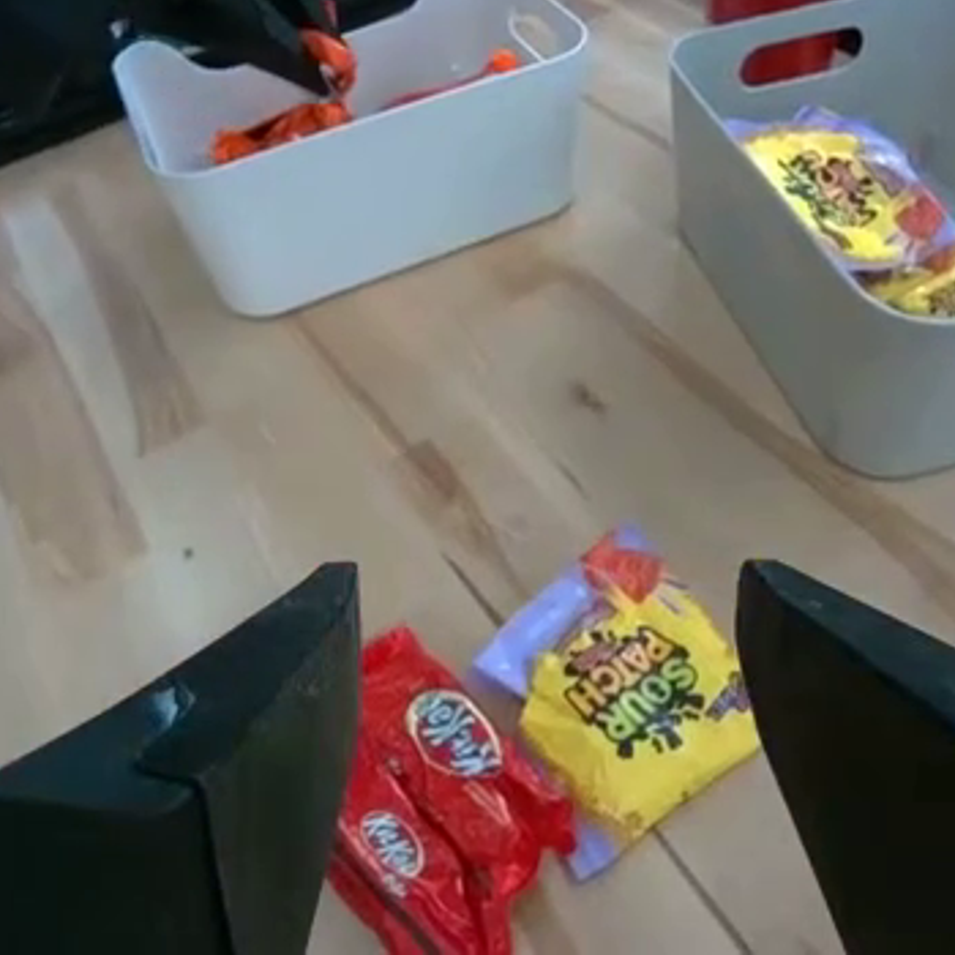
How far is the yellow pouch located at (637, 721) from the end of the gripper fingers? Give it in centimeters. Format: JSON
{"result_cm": 15.9}

